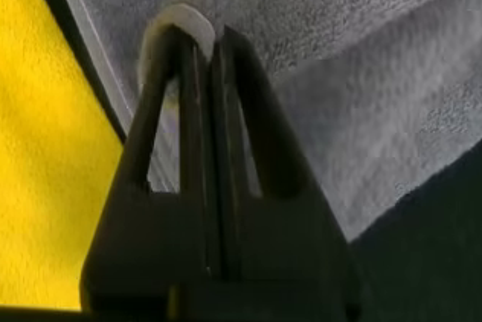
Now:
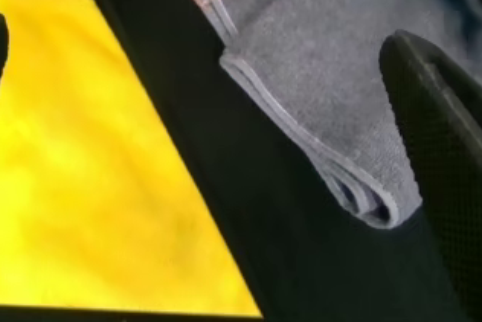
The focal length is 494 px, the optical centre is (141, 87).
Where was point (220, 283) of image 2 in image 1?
hidden
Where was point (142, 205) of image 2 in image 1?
[31, 178]
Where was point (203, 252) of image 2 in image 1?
hidden
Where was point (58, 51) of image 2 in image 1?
out of view
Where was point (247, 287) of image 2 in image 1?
hidden
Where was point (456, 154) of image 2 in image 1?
on the gripper
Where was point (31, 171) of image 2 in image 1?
out of view
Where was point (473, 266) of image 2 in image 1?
on the gripper
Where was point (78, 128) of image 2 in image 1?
out of view
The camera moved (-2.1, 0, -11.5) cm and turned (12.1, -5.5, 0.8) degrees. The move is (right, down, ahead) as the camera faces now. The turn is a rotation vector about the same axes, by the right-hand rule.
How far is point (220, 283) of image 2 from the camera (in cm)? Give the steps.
In image 1: hidden, so can't triangulate
Depth ≈ 27.2 cm
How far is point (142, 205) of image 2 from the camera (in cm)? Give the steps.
In image 1: (31, 178)
Lens distortion: small
Without the rotation = (31, 178) rotated by (-12.1, 5.5, -0.8) degrees = (77, 291)
Parallax in y = 291 − 205 = 86 px
Pixels from centre = 291 − 87 = 204 px
Depth = (focal length × move down − pixels from centre × move ahead) ÷ parallax = (494 × 0 − 204 × (-11.5)) ÷ 86 = (0 − (-2346)) ÷ 86 = 2346 ÷ 86 = 27.3 cm
